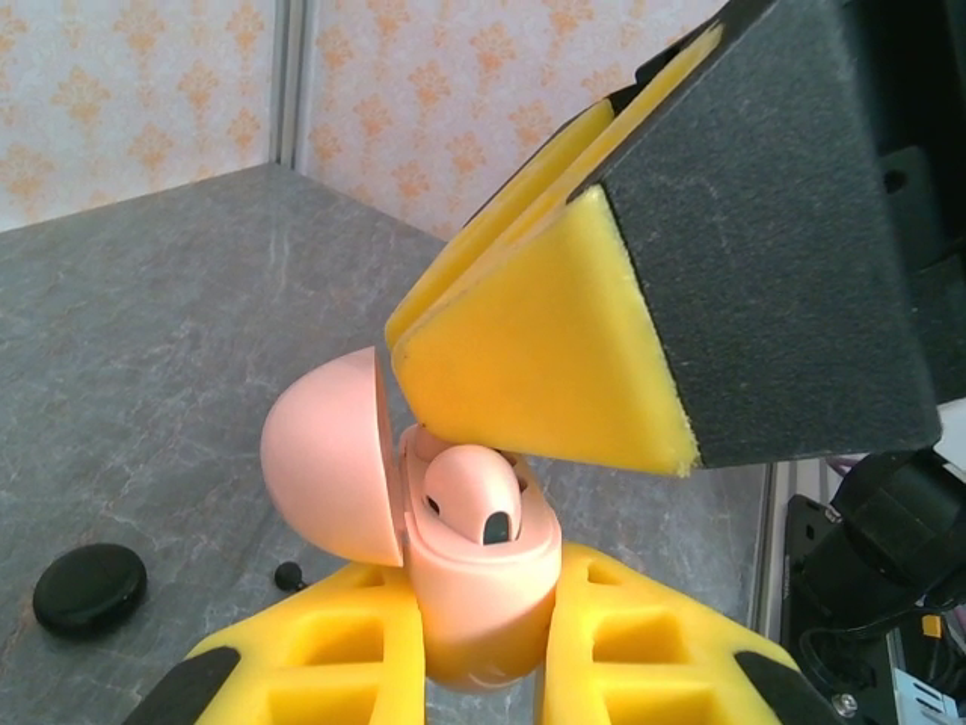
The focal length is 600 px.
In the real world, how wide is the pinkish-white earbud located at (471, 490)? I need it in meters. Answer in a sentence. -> The estimated width of the pinkish-white earbud located at (471, 490) is 0.012 m.
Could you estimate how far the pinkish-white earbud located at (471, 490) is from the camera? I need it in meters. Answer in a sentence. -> The depth of the pinkish-white earbud located at (471, 490) is 0.073 m.
